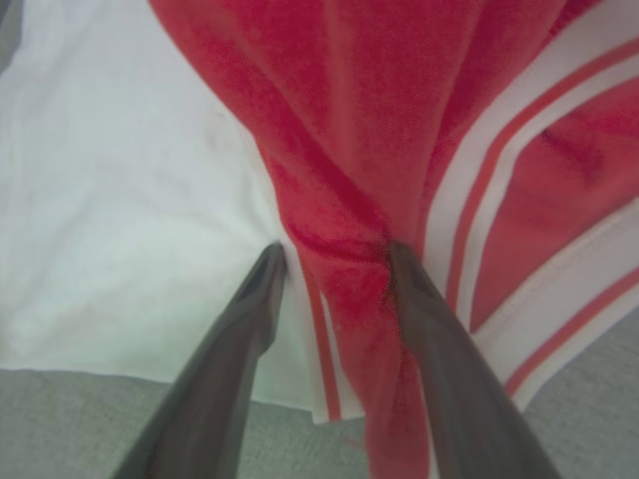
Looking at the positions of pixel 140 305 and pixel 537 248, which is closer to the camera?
pixel 537 248

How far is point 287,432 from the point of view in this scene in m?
0.11

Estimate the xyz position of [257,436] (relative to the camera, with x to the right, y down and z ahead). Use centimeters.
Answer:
(-2.1, 6.7, 11.3)

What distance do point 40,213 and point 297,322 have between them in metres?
0.10

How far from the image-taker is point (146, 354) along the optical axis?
0.12 m

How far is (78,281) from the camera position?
12.5cm

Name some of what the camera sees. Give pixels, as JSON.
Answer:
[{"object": "garment", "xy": [351, 132]}]

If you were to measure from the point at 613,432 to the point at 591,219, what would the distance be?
0.07 meters

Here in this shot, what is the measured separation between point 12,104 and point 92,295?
74mm

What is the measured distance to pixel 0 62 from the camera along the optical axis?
0.12 meters

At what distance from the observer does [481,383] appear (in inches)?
2.39

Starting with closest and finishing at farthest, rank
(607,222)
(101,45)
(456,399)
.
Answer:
(456,399) < (607,222) < (101,45)

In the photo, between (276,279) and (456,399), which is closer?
(456,399)

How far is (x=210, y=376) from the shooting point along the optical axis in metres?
0.07

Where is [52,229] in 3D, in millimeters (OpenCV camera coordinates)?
(-95, -4, 122)

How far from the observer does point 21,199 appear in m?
0.12

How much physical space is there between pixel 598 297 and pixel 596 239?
0.02 metres

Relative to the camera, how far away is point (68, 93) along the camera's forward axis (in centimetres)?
11.6
